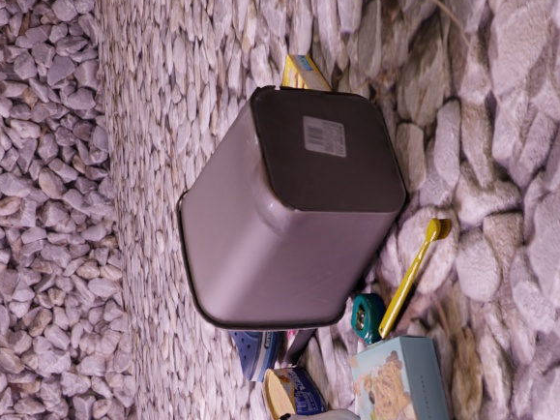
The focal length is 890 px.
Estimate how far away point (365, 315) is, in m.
0.981
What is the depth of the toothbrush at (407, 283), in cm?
88.9
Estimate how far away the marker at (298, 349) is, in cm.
123.2
